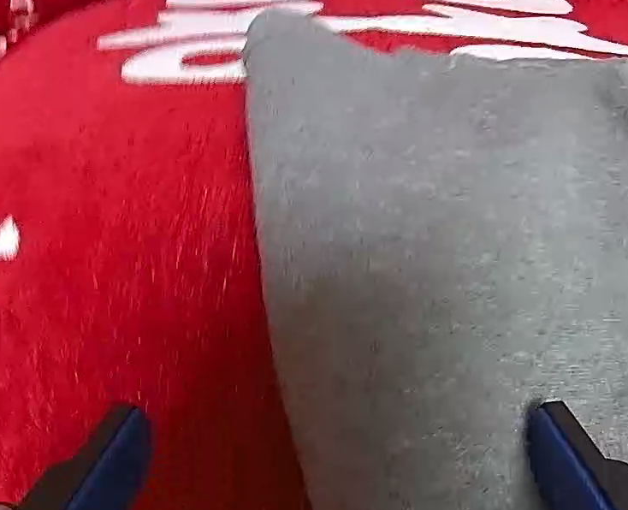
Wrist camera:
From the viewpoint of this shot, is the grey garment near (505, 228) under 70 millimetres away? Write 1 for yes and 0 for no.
0

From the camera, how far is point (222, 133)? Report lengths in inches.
9.6 inches

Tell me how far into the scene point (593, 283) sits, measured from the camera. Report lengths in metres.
0.130 metres

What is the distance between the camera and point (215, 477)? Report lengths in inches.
5.8 inches

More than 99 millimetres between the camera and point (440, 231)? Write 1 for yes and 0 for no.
1

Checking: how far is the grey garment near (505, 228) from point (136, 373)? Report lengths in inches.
4.9 inches

